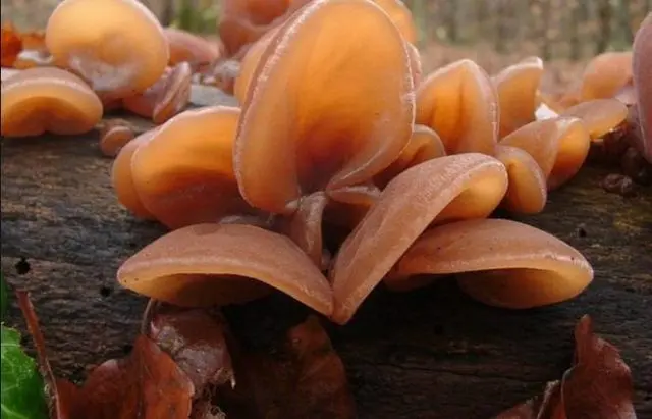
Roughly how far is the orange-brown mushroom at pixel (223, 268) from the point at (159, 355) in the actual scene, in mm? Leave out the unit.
30

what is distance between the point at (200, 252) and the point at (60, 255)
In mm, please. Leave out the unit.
60

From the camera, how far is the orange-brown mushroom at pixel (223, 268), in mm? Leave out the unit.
227

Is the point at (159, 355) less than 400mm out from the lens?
Yes.

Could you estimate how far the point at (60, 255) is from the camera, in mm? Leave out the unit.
277

